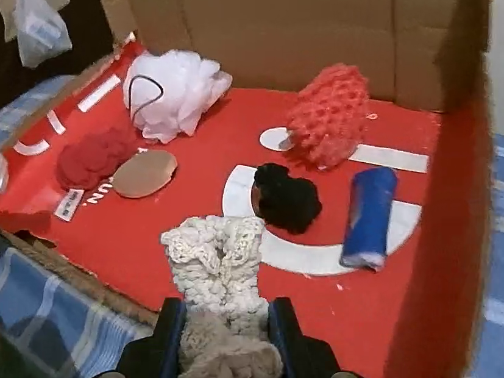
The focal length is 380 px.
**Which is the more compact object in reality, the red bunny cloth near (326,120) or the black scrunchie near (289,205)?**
The black scrunchie.

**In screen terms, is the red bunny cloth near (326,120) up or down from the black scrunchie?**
Up.

